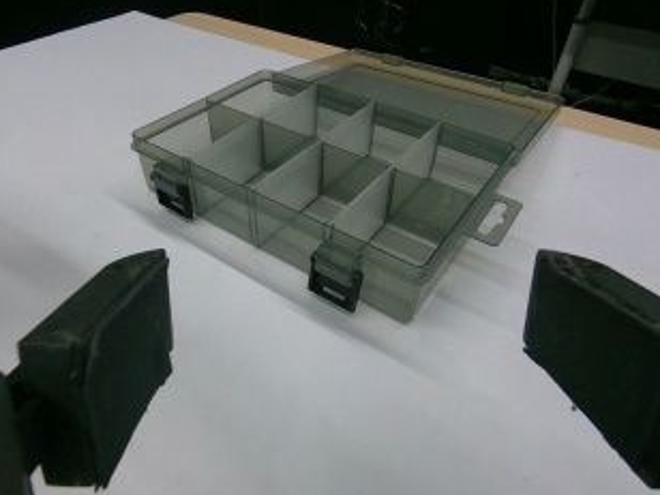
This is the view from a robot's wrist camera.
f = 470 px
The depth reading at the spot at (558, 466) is 183 mm.
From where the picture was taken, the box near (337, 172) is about 284 mm away.
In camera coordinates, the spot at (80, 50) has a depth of 480 mm.
